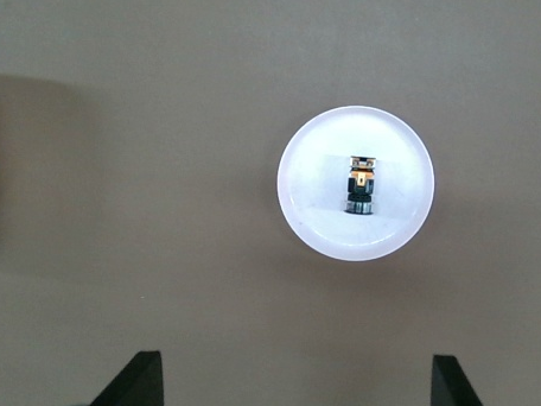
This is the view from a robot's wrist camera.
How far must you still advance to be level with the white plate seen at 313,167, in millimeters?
396
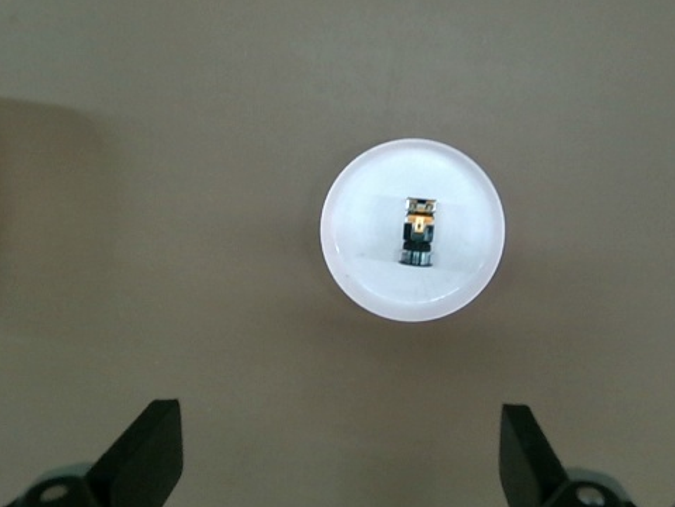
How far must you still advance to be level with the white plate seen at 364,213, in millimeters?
400
